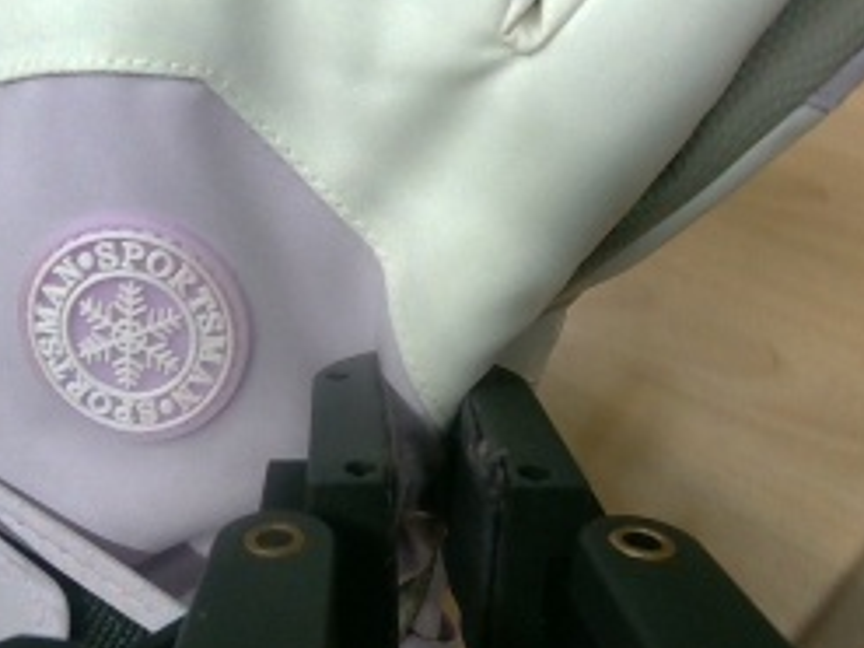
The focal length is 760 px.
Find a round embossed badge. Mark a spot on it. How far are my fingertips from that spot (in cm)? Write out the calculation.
Where the fingertips would meet: at (398, 432), depth ≈ 11.2 cm
Round embossed badge: at (134, 316), depth ≈ 9.5 cm
Forward = object depth - fingertip depth = 9.5 - 11.2 = -1.7 cm
Right of the fingertips ≈ -3.4 cm
Down from the fingertips ≈ -1.5 cm
Distance = sqrt(forward^2 + right^2 + down^2) = sqrt((-1.7)^2 + (-3.4)^2 + (-1.5)^2) = 4.1 cm
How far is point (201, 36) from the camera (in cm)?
8.5
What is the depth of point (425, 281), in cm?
9.1
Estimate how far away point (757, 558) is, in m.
0.203
